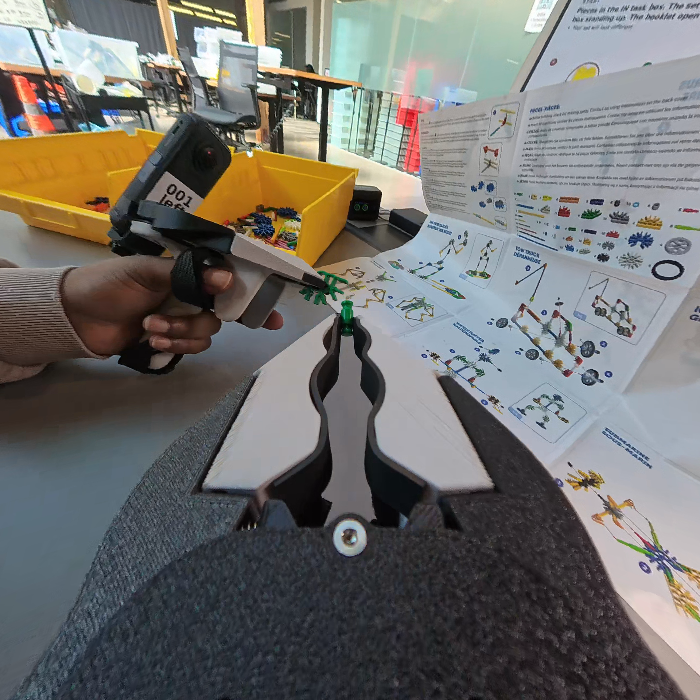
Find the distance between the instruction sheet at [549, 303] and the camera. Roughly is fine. The depth is 35 centimetres.
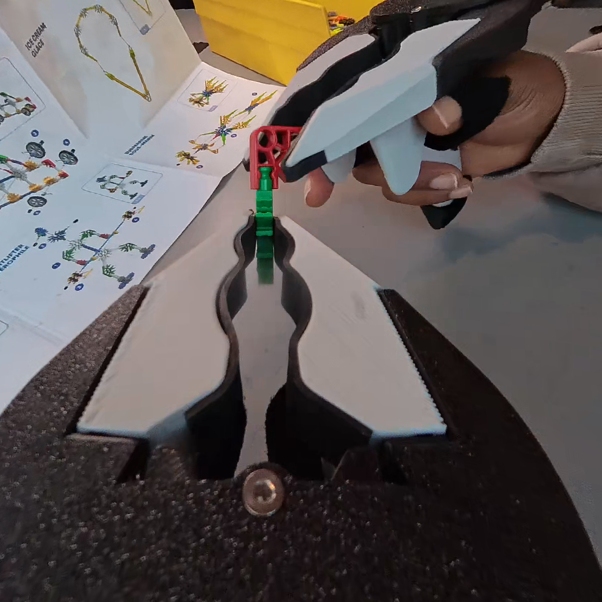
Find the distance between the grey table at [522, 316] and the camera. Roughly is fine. The depth is 24 centimetres.
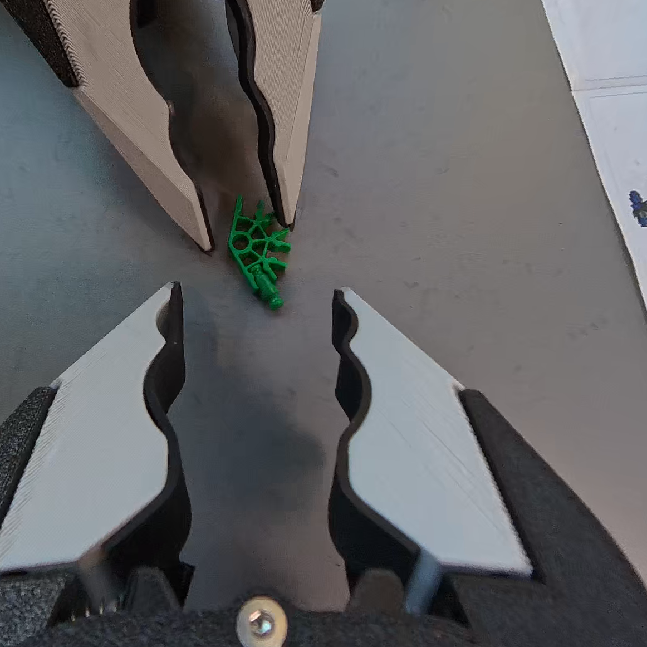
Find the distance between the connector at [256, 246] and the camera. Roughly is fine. The depth is 17 centimetres.
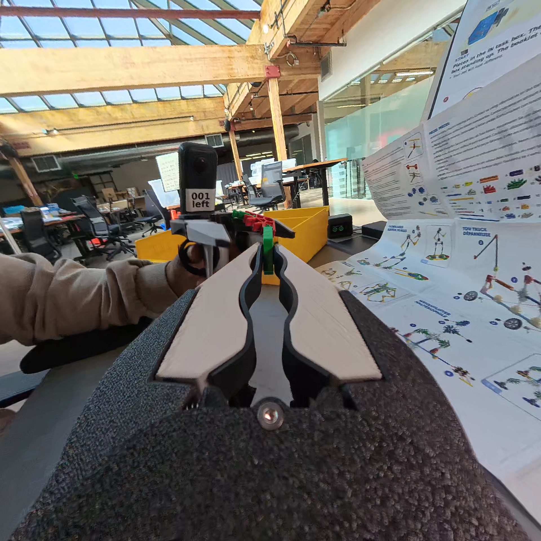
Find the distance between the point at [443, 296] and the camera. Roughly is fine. The depth is 32 centimetres.
